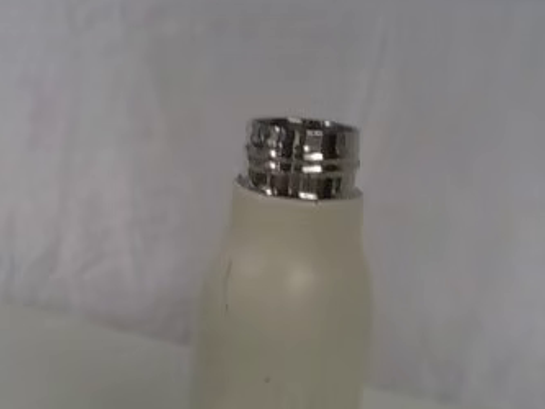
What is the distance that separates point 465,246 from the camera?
53.7 cm

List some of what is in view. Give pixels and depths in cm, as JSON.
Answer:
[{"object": "thermos", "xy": [277, 398], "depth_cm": 21.8}]

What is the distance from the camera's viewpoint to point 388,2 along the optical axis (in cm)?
51.7

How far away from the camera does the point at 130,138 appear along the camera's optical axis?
1.959 ft

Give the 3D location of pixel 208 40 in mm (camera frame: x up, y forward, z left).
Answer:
(139, 559, 55)

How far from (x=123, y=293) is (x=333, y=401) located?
1.478 feet

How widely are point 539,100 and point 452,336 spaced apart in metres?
0.200

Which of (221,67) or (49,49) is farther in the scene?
(49,49)

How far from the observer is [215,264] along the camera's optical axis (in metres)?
0.231

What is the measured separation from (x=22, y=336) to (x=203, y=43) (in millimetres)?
298

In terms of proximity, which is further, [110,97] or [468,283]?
[110,97]

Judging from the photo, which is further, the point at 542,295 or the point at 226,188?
the point at 226,188

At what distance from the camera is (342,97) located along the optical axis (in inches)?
21.10

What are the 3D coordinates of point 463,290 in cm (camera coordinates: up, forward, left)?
(-7.2, 54.4, -15.7)

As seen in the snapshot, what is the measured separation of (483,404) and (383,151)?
0.236 metres

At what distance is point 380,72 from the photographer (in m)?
0.526

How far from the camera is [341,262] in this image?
0.216 meters

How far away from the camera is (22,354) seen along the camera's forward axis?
0.505m
